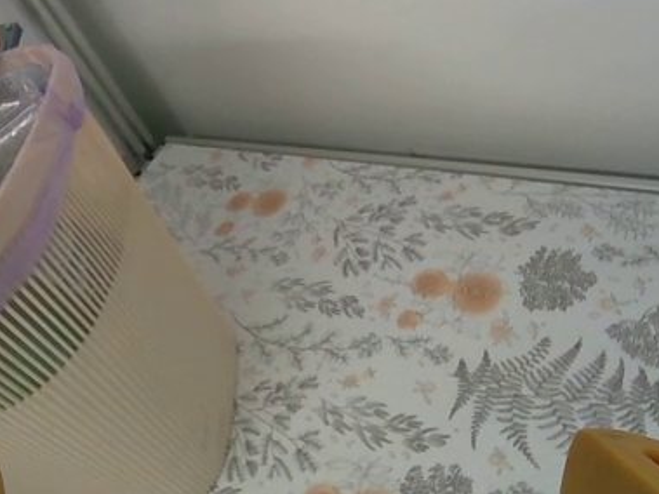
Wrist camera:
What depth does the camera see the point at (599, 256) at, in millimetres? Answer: 547
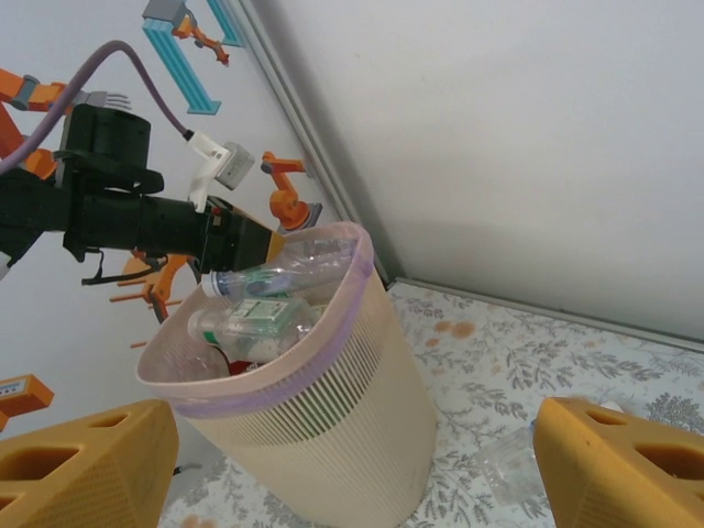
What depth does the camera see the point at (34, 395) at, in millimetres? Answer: 625
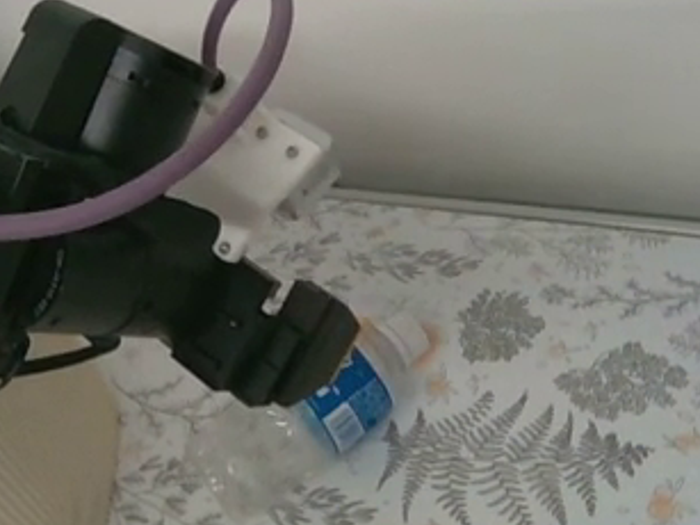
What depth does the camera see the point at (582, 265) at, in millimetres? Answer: 620
